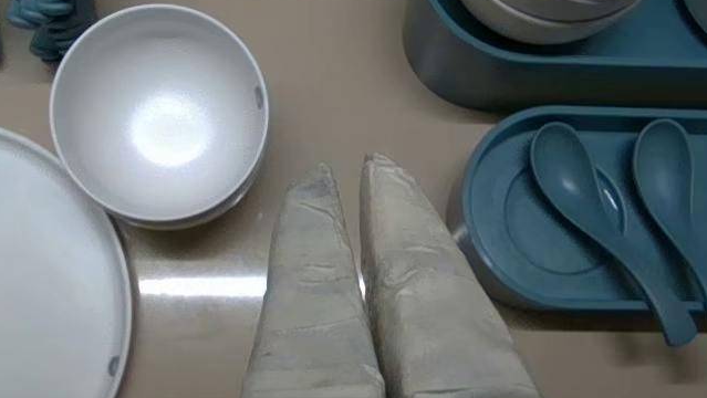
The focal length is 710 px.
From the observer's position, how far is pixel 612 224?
17.05 inches

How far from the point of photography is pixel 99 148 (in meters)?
0.392

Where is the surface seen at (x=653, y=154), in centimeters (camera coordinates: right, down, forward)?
(17.8, -2.6, 44.3)

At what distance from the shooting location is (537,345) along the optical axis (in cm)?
45.2

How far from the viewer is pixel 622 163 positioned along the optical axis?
456mm

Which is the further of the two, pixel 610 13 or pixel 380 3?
pixel 380 3

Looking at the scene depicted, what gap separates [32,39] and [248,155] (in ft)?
0.514

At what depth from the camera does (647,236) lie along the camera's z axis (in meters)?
0.447

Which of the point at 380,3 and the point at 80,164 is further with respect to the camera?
the point at 380,3

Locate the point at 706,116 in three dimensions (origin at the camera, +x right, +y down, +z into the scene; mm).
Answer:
(209, -49, 443)

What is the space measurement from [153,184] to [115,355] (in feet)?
0.344

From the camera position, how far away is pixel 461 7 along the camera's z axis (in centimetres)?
42.1

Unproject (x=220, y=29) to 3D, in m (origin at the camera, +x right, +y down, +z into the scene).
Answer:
(-0.072, -0.090, 0.379)

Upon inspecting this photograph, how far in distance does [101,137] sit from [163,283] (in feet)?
0.322

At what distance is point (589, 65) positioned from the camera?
40.6cm

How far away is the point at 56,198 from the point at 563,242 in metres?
0.313

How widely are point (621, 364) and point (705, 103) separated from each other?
0.168 metres

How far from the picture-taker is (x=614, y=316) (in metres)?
0.461

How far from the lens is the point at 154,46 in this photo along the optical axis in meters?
0.391

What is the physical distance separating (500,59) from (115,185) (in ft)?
0.732
